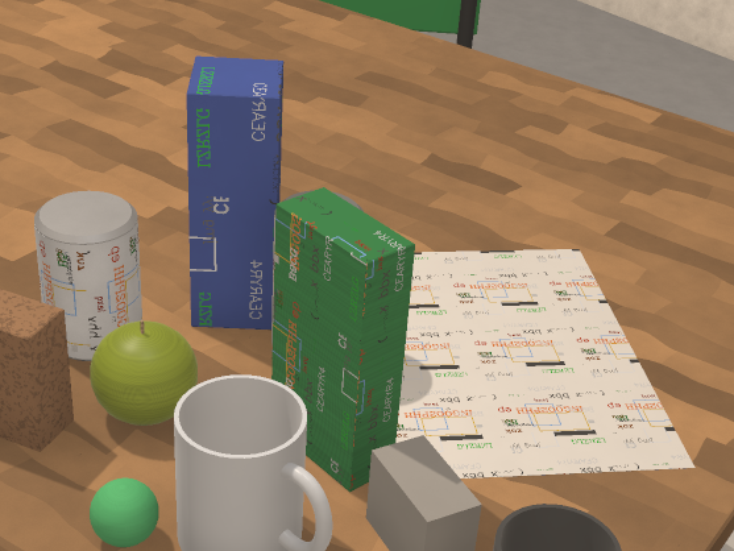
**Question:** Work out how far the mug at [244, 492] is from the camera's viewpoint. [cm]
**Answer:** 73.0

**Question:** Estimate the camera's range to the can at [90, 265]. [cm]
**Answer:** 89.5

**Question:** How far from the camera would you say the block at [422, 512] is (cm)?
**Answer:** 74.3

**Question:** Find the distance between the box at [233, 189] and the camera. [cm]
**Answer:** 92.5

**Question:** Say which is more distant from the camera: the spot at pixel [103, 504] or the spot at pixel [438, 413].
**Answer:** spot at pixel [438, 413]

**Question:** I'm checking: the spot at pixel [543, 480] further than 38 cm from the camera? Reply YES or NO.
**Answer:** YES

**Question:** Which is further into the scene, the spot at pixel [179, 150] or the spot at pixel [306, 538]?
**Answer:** spot at pixel [179, 150]

